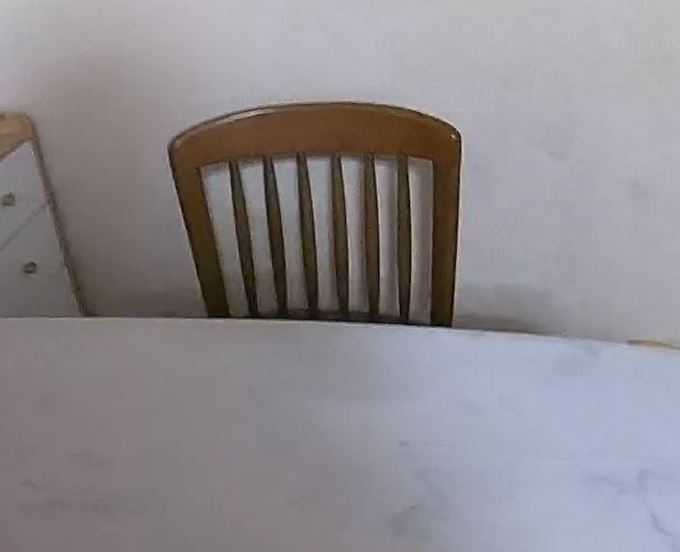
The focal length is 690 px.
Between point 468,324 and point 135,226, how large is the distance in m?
0.648

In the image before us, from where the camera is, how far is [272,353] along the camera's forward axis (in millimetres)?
529

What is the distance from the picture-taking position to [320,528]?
1.231 ft

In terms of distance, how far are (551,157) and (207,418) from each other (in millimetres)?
870

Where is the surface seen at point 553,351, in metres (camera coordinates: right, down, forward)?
(0.165, 0.052, 0.514)

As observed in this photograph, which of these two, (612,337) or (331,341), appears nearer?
(331,341)

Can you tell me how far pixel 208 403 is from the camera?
18.87 inches

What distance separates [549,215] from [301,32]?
0.516 metres

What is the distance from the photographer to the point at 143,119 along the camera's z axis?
1162 mm

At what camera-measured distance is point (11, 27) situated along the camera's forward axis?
108.2 cm

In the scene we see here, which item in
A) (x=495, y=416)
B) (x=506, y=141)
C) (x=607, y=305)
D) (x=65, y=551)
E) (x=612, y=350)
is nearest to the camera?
(x=65, y=551)

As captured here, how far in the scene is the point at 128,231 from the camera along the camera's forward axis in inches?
49.97

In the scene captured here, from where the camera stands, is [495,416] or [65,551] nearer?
[65,551]

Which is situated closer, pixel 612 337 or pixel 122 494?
pixel 122 494

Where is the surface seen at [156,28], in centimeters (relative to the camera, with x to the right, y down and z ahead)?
(-28.4, -42.2, 108.2)

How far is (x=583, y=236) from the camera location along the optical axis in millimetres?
1199

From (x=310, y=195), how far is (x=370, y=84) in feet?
0.689

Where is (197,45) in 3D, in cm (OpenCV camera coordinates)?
(-21.9, -38.7, 109.5)

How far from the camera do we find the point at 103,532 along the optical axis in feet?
1.227

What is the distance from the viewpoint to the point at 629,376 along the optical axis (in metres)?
0.484

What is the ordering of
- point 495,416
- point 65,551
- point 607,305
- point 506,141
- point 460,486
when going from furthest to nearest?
point 607,305 → point 506,141 → point 495,416 → point 460,486 → point 65,551

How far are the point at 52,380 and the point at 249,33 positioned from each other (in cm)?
74.9

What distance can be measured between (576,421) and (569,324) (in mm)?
887
